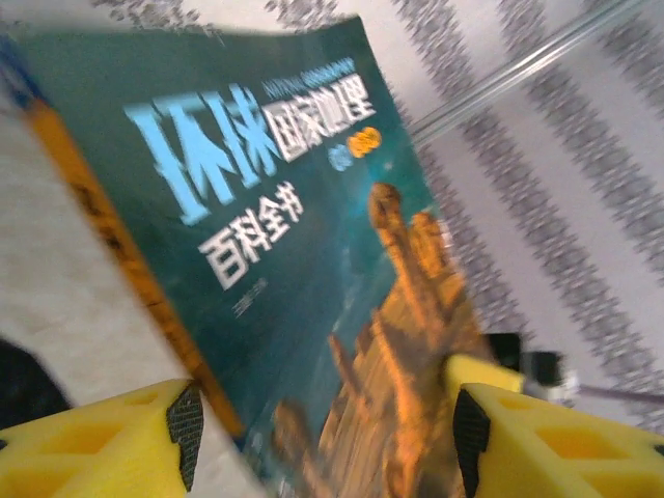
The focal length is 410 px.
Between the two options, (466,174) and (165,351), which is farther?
(466,174)

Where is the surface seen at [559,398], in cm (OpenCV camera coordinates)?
(15.6, 9.8, 26.9)

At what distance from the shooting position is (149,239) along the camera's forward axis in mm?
79

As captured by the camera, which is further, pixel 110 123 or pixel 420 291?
pixel 420 291

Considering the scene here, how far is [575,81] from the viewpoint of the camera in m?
0.722

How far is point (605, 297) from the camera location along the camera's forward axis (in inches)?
25.71

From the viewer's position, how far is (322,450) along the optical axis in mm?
117

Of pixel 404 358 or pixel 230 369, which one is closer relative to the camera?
pixel 230 369

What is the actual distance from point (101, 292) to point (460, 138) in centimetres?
68.5

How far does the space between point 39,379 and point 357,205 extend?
0.876 feet

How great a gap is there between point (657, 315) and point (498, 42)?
0.513 m

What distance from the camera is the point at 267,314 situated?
106 mm

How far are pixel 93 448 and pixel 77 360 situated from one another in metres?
0.400

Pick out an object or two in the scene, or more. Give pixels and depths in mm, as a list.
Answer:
- blurred book cover (301,238): 125 mm

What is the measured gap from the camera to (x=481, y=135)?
790 mm

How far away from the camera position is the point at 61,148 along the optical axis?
0.232 ft

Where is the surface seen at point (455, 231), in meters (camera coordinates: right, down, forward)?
(0.252, -0.040, 0.787)

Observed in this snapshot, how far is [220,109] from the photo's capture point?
10.4 centimetres
